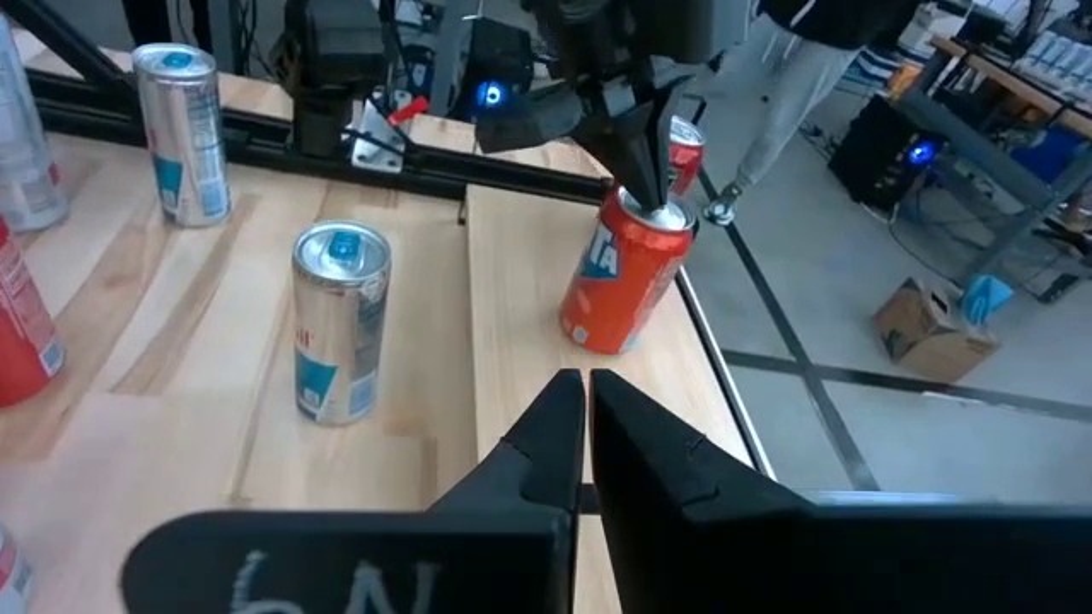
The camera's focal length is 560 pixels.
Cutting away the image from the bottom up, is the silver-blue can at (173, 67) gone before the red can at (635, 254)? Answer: no
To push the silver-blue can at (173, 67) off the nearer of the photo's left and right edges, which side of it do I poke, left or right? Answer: right
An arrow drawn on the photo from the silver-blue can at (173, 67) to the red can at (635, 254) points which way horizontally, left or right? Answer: right
